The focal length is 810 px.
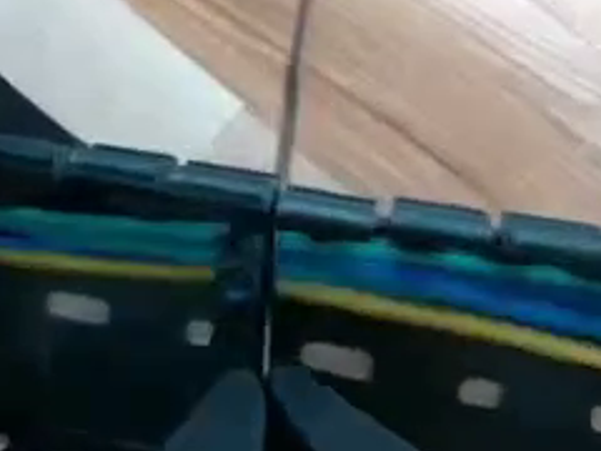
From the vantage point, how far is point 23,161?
0.397 feet

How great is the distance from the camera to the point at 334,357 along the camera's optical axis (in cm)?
13.3

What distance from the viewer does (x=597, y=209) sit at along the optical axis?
146 millimetres

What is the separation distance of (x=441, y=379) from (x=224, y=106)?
0.205ft

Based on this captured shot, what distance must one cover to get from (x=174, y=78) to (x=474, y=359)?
0.242 feet

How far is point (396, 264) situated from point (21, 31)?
0.283ft

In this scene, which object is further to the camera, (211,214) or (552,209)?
(552,209)

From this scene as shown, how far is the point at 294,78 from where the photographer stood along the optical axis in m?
0.151

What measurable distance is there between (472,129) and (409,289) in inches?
1.38

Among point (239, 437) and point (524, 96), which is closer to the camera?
point (239, 437)

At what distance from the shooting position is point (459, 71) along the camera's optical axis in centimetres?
14.9

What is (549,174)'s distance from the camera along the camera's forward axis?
147 millimetres

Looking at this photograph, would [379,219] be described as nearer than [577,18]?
Yes

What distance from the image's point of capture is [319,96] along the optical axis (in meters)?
0.151

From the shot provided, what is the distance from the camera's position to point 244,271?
130 millimetres

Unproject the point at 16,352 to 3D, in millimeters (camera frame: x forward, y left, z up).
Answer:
(134, 49, -22)

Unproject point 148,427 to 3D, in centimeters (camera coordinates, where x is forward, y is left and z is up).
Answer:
(13.5, 2.6, -3.4)

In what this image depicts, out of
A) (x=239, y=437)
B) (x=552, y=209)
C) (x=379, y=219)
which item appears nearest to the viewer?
(x=239, y=437)

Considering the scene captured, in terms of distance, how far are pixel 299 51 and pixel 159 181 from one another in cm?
4.5

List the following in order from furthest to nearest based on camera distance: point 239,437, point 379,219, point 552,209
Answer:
1. point 552,209
2. point 379,219
3. point 239,437

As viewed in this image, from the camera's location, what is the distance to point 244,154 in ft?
0.495

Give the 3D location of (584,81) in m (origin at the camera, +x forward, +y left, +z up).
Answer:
(0.148, -0.048, 0.024)
